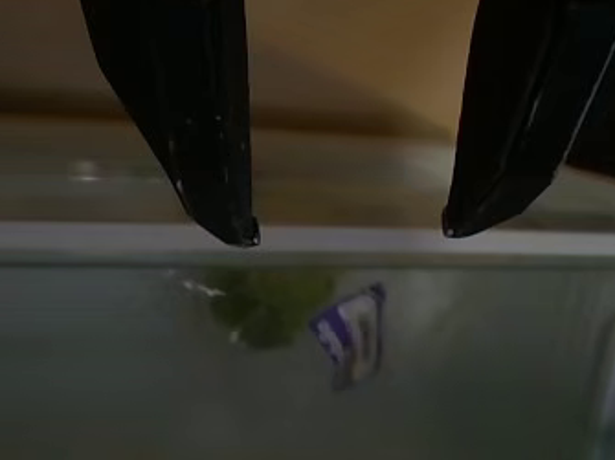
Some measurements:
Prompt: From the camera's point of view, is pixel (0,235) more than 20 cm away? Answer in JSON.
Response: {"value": true}

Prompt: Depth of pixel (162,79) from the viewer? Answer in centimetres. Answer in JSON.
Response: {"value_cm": 7.6}

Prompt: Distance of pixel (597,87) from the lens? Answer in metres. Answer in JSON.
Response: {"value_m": 0.076}

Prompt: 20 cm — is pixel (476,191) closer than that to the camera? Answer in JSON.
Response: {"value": true}

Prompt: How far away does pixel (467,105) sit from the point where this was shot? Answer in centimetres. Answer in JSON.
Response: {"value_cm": 9.8}

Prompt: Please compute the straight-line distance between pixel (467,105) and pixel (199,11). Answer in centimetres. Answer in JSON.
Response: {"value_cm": 4.2}

